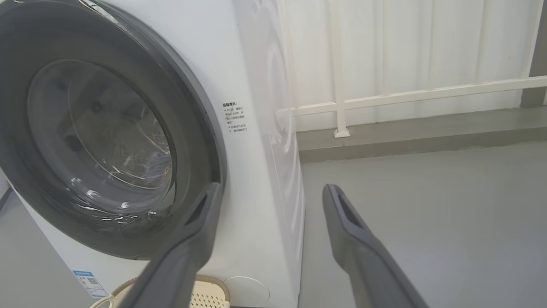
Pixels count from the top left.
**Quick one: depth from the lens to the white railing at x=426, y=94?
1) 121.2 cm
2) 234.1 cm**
1) 121.2 cm

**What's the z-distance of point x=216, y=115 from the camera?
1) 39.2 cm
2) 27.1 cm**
1) 39.2 cm

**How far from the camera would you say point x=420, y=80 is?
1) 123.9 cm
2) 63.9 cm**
1) 123.9 cm

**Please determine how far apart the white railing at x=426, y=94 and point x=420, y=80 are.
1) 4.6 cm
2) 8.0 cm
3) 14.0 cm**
2) 8.0 cm

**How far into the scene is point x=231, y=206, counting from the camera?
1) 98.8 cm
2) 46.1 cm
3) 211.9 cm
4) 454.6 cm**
2) 46.1 cm

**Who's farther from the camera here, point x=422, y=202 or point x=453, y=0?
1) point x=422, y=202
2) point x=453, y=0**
2) point x=453, y=0

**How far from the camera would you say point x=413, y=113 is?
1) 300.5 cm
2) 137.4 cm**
2) 137.4 cm

